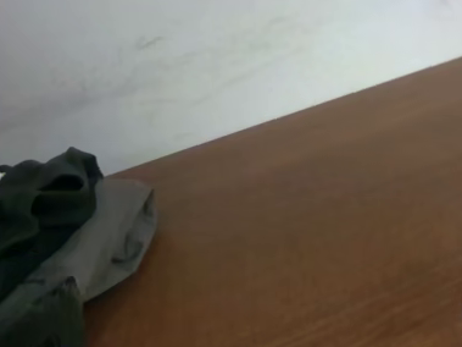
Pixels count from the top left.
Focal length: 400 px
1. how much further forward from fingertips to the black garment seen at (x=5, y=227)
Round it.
7 inches
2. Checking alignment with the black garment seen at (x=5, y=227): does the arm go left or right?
left
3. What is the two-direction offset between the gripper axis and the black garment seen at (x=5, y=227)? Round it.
left by 8 inches; down by 5 inches
